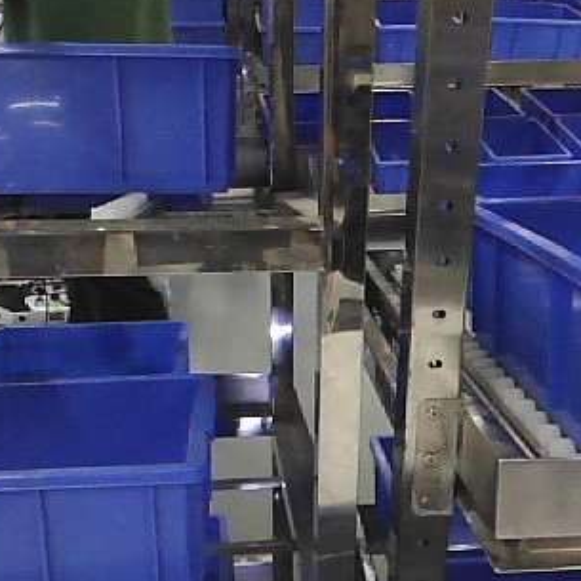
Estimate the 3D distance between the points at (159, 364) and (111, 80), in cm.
58.3
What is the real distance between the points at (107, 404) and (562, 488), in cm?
61.0
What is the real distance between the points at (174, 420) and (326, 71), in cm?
56.7
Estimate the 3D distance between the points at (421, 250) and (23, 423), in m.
0.600
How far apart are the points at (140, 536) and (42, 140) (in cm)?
52.2
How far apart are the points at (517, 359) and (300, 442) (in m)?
0.574
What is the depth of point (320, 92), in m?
0.717
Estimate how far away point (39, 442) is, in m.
1.161
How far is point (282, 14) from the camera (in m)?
1.375
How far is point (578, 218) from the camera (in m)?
1.158
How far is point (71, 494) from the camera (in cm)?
84.2
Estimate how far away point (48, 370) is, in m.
1.581
